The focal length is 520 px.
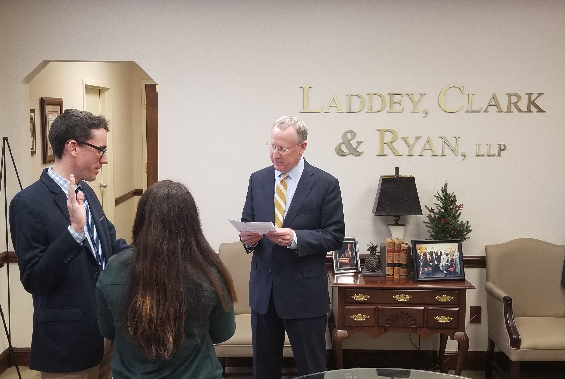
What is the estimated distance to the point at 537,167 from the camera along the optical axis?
409 cm

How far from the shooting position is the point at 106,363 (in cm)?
257

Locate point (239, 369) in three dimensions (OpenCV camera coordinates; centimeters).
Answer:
(-34, 145, 422)

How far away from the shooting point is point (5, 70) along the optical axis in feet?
13.1

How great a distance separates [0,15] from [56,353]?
2.91m

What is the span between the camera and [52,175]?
2326 mm

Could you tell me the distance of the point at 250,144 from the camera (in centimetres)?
414

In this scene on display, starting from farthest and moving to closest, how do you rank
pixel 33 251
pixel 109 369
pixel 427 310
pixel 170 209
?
pixel 427 310, pixel 109 369, pixel 33 251, pixel 170 209

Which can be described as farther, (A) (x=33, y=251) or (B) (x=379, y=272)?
(B) (x=379, y=272)

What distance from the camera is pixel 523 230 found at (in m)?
4.12

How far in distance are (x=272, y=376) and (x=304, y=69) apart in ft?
7.40

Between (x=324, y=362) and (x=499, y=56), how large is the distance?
2654 millimetres

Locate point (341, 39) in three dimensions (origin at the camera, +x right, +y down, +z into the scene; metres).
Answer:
(0.45, -1.15, 4.02)

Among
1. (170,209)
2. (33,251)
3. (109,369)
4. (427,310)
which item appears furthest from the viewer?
(427,310)

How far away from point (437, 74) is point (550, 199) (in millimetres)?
1333

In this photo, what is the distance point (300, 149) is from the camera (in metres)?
2.98

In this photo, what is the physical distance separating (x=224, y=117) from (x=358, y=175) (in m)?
1.15

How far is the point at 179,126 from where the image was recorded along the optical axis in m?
4.11

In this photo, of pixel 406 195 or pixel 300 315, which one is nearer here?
pixel 300 315

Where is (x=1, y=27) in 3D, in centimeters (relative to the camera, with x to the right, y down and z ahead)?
(-213, -123, 397)

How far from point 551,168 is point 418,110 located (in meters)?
1.13

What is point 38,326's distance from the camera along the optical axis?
227 cm

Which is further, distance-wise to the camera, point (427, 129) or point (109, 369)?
point (427, 129)
